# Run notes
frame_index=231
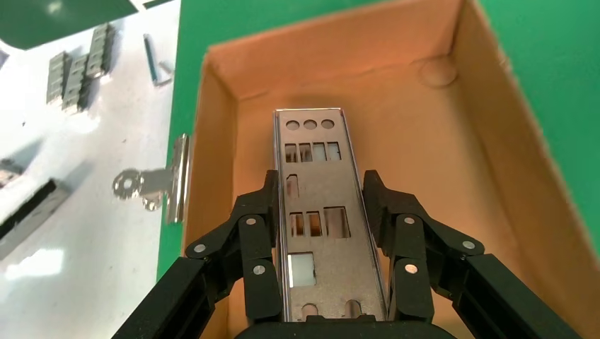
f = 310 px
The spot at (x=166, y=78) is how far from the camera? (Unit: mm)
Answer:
470 millimeters
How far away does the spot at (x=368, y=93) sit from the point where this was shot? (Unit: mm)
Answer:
237 millimeters
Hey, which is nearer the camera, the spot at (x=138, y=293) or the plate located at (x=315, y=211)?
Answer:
the plate located at (x=315, y=211)
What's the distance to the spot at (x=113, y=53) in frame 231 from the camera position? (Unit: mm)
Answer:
535 millimeters
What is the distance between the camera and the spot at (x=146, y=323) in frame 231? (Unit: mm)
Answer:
77 millimeters
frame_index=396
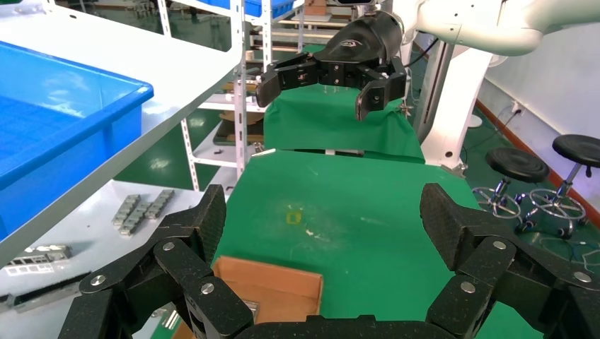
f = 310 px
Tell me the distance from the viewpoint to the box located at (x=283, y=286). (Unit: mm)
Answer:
514 millimeters
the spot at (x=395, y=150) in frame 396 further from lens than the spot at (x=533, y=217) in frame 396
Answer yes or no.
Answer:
no
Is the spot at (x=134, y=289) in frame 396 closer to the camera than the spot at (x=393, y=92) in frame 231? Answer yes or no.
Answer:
yes
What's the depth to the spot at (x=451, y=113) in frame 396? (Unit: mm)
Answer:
1824 millimeters
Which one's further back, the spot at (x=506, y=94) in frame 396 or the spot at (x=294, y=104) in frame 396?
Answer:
the spot at (x=506, y=94) in frame 396
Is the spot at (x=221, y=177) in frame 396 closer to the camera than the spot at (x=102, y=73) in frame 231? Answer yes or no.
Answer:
no
